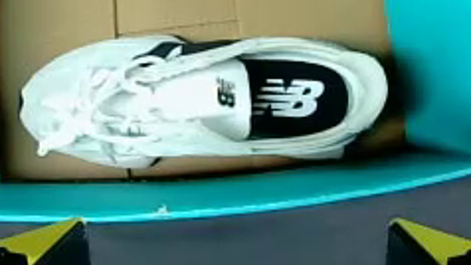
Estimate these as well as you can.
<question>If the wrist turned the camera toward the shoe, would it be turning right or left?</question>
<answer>left</answer>
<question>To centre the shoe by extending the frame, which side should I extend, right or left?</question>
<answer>left</answer>
